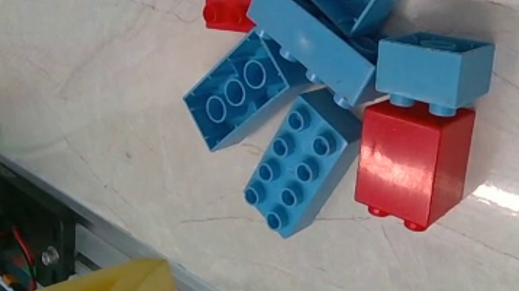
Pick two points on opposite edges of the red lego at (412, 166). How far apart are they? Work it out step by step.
Real span ~ 4.2 cm
Edge pixels: (358, 159), (466, 173)
Apparent span = sqrt((466 - 358)**2 + (173 - 159)**2) = 109 px
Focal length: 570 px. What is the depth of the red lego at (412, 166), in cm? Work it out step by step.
Distance from the camera = focal length * real span / apparent span = 570 * 4.2 / 109 = 22.0 cm
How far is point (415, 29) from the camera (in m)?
0.230
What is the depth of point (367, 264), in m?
0.260
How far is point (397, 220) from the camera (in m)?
0.247
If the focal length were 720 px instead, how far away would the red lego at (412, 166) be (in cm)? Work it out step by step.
Distance from the camera = focal length * real span / apparent span = 720 * 4.2 / 109 = 27.7 cm
